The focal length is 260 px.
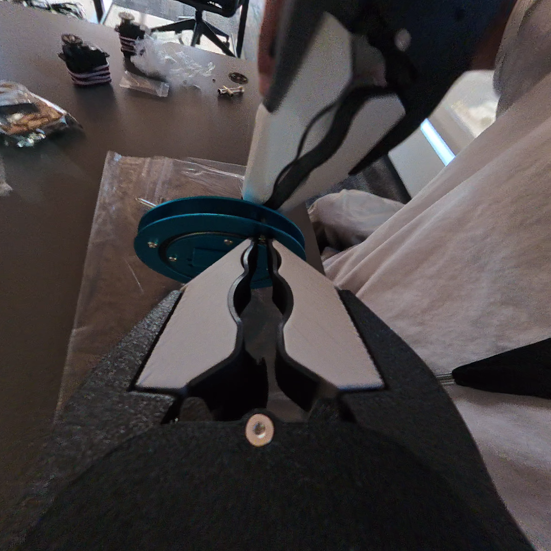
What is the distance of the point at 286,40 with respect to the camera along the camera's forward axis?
0.317 feet

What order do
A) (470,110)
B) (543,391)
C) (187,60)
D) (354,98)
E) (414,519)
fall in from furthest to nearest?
(470,110) → (187,60) → (543,391) → (354,98) → (414,519)

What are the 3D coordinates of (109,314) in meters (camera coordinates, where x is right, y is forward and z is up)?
(-0.133, 0.200, -0.031)

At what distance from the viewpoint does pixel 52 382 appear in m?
0.171

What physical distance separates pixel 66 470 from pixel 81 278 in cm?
20.1

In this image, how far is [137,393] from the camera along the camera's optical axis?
0.062m

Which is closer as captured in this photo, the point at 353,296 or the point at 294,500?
the point at 294,500

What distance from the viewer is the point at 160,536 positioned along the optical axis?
4.0 cm

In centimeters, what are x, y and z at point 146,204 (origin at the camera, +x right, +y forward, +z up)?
(-13.3, 25.4, 7.3)

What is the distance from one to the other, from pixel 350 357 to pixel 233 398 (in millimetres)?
157

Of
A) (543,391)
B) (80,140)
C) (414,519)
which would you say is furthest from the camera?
(80,140)

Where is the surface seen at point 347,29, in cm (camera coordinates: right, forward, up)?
(2.9, 10.1, 10.0)

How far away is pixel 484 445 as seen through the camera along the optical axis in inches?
6.67

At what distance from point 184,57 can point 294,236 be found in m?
0.409

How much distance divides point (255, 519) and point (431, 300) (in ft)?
0.749

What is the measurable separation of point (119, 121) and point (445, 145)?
188.3 cm

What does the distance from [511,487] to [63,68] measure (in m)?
0.593

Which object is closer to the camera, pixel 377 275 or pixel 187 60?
pixel 377 275

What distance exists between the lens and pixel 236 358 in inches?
2.79

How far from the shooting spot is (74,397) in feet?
0.197

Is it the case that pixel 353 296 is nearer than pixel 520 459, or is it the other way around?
pixel 353 296

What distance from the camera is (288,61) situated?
102mm

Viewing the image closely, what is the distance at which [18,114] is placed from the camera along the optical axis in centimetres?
24.1
